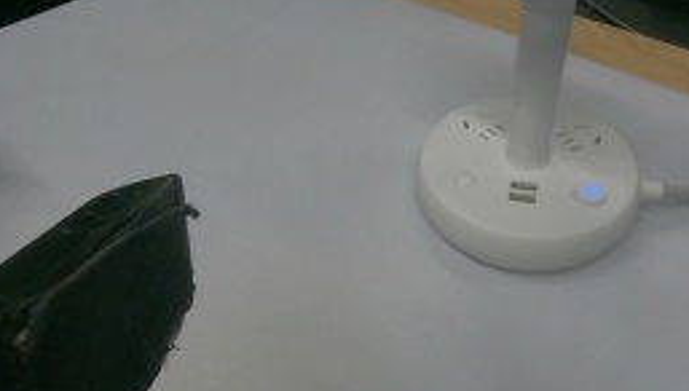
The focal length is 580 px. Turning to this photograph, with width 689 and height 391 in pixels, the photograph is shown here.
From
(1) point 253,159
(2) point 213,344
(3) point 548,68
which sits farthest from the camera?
(1) point 253,159

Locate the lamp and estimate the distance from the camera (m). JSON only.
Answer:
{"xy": [534, 113], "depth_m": 0.271}

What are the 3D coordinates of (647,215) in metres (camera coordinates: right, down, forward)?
(0.165, 0.011, 0.301)

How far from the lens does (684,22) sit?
4.927 ft

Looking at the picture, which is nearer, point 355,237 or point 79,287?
point 79,287

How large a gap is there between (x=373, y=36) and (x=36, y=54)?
0.265 meters

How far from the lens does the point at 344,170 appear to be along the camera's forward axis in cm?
35.2

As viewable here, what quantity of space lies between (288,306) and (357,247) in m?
0.048

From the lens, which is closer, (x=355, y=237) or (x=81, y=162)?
(x=355, y=237)

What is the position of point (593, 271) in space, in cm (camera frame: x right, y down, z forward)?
(12.4, 3.8, 28.0)

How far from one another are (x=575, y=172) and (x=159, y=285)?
0.825 ft

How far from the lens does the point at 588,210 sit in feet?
0.884

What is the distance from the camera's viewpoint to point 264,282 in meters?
0.299

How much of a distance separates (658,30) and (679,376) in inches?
59.95

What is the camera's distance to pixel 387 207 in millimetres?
326

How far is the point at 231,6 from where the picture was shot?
0.515 meters

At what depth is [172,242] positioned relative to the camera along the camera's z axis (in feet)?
0.275

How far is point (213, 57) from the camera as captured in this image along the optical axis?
456mm
